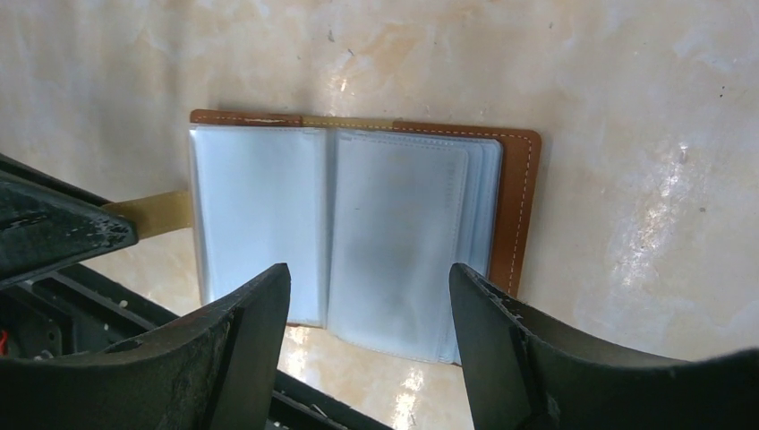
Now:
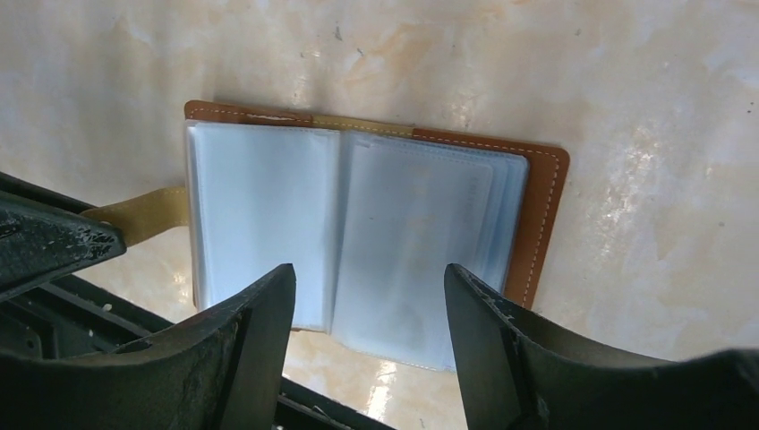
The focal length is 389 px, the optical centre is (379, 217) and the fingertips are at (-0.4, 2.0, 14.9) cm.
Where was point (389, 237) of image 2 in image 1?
[378, 228]
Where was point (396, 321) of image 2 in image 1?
[389, 314]
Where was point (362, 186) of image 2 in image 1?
[348, 180]
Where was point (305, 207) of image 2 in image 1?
[297, 203]
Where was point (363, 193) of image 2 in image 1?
[351, 184]
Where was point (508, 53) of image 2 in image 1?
[485, 47]
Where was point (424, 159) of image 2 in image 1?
[403, 148]
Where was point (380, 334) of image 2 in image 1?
[374, 327]
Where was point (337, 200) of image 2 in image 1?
[327, 192]
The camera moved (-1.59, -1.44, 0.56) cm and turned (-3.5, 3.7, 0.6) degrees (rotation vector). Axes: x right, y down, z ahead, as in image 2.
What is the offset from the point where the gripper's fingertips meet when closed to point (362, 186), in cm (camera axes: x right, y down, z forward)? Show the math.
Match in image 1: (348, 180)
Lens distortion: small
With the camera's turn undone = (348, 180) rotated by (3.5, -3.7, -0.6) degrees = (322, 156)
Parallax in x = 322 - 362 = -40 px
Pixels from centre = 322 - 379 = -57 px
Depth = (focal length * move right - pixels from centre * move ahead) / parallax = (389 * (-1.59) - (-57) * 0.56) / (-40) = (-618.51 - (-31.92)) / (-40) = -586.59 / (-40) = 14.7 cm
Right of the camera = (x - centre x) * depth / focal length = (362 - 379) * 14.7 / 389 = -0.6 cm
Down from the camera = (y - centre y) * depth / focal length = (186 - 217) * 14.7 / 389 = -1.2 cm
From the fingertips = (right, down, depth) - fingertips = (-0.6, -1.2, 14.7) - (-0.4, 2.0, 14.9) = (-0.2, -3.2, -0.2) cm
Between the fingers? no
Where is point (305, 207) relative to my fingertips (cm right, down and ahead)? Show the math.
Match in image 1: (297, 203)
Lens distortion: small
With the camera's turn undone = (297, 203) rotated by (3.5, -3.7, -0.6) degrees = (270, 180)
Parallax in x = 270 - 305 = -35 px
Pixels from centre = 270 - 379 = -109 px
Depth = (focal length * move right - pixels from centre * move ahead) / parallax = (389 * (-1.59) - (-109) * 0.56) / (-35) = (-618.51 - (-61.04)) / (-35) = -557.47 / (-35) = 15.9 cm
Right of the camera = (x - centre x) * depth / focal length = (305 - 379) * 15.9 / 389 = -3.0 cm
Down from the camera = (y - centre y) * depth / focal length = (207 - 217) * 15.9 / 389 = -0.4 cm
From the fingertips = (right, down, depth) - fingertips = (-3.0, -0.4, 15.9) - (-0.4, 2.0, 14.9) = (-2.6, -2.4, 1.0) cm
Between the fingers? no
